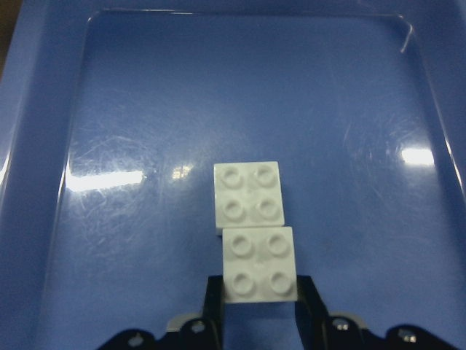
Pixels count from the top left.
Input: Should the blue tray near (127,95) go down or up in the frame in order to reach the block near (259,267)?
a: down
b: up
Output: a
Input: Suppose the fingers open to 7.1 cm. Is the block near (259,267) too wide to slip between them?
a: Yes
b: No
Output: b
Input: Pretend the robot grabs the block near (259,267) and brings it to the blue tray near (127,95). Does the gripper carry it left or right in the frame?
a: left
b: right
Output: a
